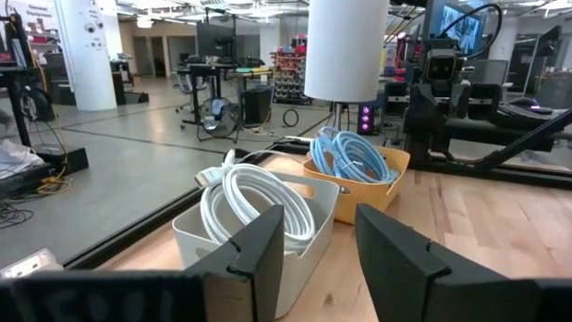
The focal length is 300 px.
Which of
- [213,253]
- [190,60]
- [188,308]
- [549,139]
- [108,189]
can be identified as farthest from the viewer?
[190,60]

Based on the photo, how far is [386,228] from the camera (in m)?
0.082

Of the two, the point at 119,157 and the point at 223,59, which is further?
the point at 223,59

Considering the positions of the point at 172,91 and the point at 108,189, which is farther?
the point at 172,91

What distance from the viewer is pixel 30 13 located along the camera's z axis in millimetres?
3694

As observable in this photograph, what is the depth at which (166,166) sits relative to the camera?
2740mm

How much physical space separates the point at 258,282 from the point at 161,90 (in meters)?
5.544

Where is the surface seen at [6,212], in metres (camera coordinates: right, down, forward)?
(-1.951, 0.359, 2.116)

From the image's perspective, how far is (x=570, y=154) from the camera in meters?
0.586

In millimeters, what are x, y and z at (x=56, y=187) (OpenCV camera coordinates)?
(-1861, 214, 2447)

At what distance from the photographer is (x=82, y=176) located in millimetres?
2616

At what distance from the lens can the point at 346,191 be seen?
16.36 inches

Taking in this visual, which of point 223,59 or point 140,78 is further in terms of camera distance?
point 140,78

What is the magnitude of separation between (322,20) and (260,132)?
9.462ft

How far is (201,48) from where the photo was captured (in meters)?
3.575

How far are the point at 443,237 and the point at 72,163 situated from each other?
314.4 cm

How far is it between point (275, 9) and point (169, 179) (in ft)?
9.821

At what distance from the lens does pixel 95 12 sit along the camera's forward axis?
3.842m

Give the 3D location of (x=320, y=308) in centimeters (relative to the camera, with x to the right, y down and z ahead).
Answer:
(3.2, 13.8, 27.7)

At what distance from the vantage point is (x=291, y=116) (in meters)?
3.877

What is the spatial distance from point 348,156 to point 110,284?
0.461m

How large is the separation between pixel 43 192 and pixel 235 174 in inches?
108.25

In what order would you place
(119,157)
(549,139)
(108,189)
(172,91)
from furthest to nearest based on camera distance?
(172,91)
(119,157)
(108,189)
(549,139)
